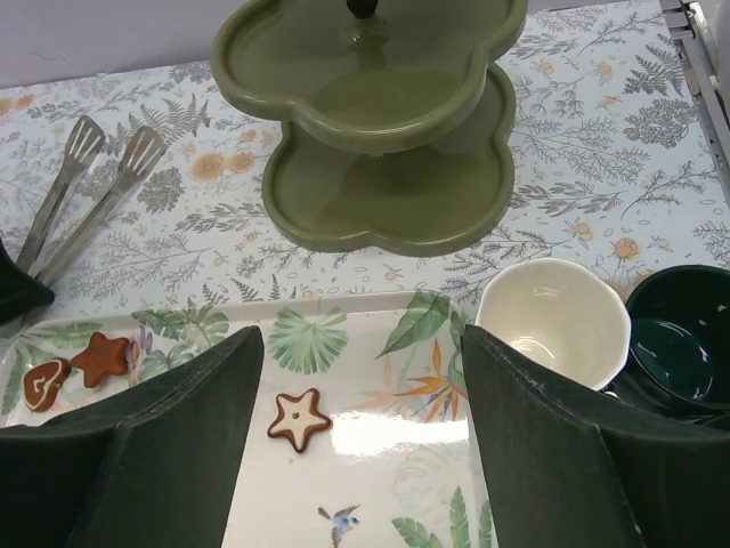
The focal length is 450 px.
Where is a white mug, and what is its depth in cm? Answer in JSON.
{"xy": [553, 320], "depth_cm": 27.9}
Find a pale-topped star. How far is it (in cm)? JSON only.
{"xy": [299, 418], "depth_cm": 35.3}
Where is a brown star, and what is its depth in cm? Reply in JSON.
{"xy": [100, 357], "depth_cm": 40.4}
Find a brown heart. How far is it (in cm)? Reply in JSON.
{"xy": [46, 383], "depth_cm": 41.5}
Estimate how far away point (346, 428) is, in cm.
35.3
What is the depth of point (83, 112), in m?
0.596
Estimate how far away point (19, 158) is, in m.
0.582
